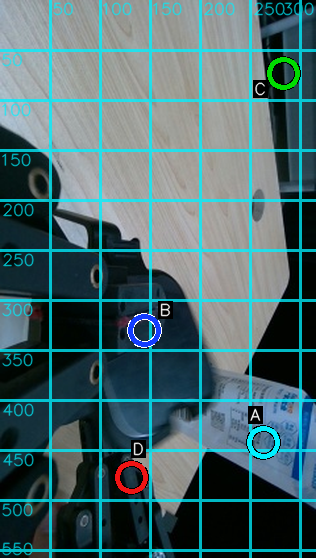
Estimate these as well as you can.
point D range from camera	17.3cm
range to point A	25.3cm
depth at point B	9.3cm
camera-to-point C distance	132.1cm
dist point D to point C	168.8cm
